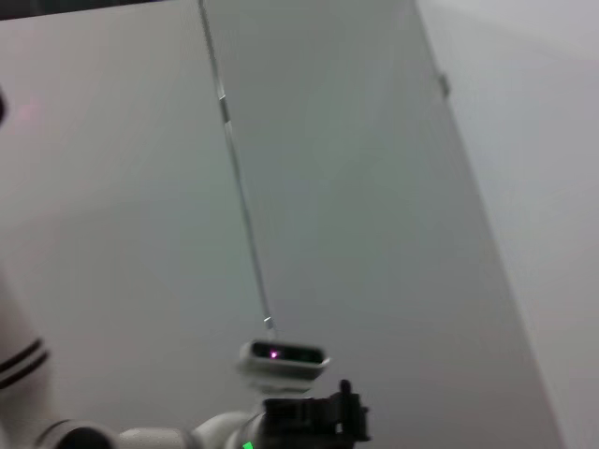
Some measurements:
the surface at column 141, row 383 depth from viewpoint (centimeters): 79
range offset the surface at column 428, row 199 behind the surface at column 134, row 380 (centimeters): 15
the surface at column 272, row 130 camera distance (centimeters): 93
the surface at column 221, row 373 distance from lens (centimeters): 81
